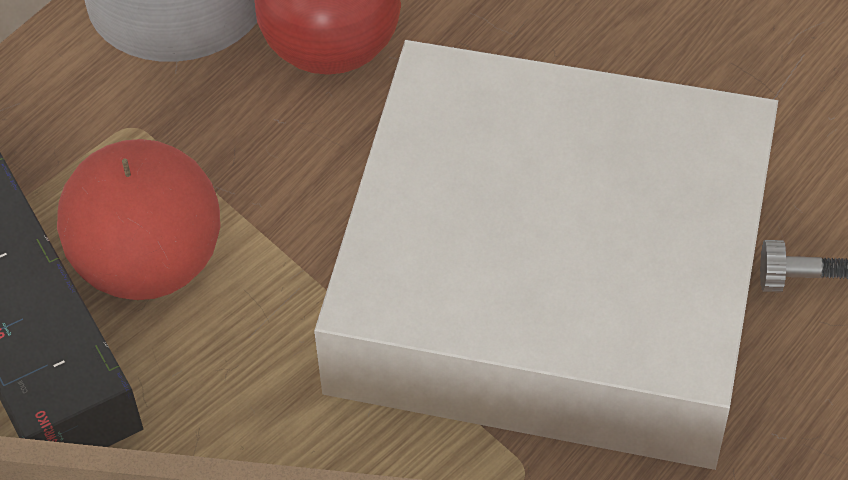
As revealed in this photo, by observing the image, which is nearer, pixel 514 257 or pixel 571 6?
pixel 514 257

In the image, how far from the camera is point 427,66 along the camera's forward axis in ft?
2.882

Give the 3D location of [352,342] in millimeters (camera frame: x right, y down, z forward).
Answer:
(-30, 44, 797)

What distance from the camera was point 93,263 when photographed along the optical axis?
2.724ft

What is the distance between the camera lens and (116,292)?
84.3 centimetres

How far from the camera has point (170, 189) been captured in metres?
0.829

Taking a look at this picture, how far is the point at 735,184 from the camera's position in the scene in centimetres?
83.5

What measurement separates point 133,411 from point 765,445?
0.910 ft

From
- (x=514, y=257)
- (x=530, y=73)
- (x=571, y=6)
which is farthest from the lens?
(x=571, y=6)

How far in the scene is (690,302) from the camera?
80.0cm

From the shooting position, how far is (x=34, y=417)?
79.4cm

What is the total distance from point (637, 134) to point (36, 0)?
68.5 centimetres

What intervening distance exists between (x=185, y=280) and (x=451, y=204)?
0.126m

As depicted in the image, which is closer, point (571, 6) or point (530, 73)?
point (530, 73)

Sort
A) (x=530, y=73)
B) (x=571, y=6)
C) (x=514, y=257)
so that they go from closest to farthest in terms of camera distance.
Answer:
(x=514, y=257)
(x=530, y=73)
(x=571, y=6)

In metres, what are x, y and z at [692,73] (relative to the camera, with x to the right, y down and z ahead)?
(0.136, -0.084, 0.945)

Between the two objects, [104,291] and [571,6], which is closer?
[104,291]

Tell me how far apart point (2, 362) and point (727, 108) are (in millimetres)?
346

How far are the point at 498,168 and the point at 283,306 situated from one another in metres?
0.120

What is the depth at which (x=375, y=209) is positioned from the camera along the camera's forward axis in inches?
32.73

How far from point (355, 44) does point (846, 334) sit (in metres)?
0.271

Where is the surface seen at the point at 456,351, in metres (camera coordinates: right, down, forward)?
(0.014, 0.047, 0.788)

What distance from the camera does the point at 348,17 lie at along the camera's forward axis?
90.1cm
